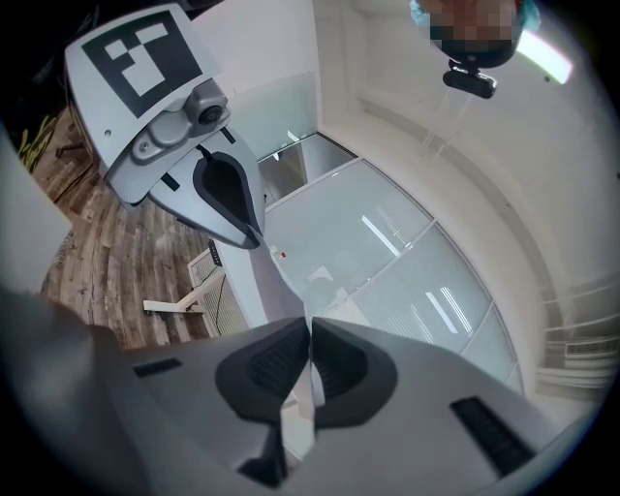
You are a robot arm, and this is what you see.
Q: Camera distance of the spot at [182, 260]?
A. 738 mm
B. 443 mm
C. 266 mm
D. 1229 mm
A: D. 1229 mm
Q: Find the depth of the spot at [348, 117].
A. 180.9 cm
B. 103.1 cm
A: A. 180.9 cm
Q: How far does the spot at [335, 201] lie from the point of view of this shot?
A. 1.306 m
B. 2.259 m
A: A. 1.306 m
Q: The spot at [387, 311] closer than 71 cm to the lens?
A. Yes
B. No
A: B. No
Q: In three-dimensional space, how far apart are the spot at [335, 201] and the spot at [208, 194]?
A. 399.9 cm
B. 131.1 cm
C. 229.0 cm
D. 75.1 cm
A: B. 131.1 cm
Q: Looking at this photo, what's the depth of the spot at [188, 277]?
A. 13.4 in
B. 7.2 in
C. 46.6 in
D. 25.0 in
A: C. 46.6 in
